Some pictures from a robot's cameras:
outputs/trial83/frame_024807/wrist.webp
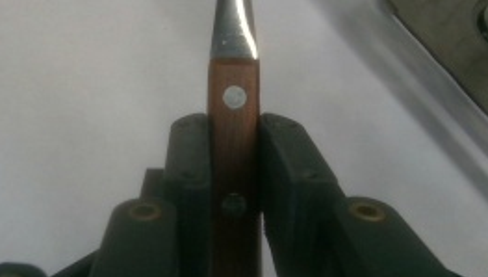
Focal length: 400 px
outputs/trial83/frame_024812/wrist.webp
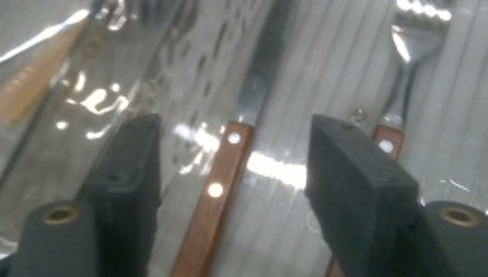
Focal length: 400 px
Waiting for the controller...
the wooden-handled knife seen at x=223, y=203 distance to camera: 7.9 in
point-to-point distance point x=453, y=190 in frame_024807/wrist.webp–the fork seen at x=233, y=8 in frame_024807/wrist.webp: 4.9 in
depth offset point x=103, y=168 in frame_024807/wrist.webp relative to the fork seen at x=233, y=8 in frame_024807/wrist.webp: 2.9 in
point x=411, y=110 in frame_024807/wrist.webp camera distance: 6.7 in
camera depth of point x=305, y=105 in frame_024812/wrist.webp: 8.5 in
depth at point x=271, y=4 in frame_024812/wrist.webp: 9.4 in
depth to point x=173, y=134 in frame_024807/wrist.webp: 3.4 in
